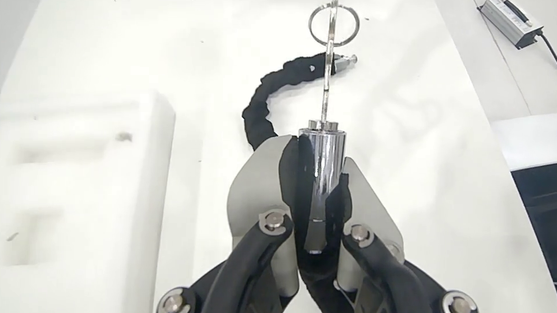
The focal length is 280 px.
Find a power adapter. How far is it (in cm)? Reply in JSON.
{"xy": [522, 30], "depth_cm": 114.7}
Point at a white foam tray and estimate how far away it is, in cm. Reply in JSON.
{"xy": [65, 184], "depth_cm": 24.6}
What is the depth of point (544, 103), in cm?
109.3
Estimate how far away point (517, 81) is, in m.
1.132
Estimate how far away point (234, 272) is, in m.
0.074
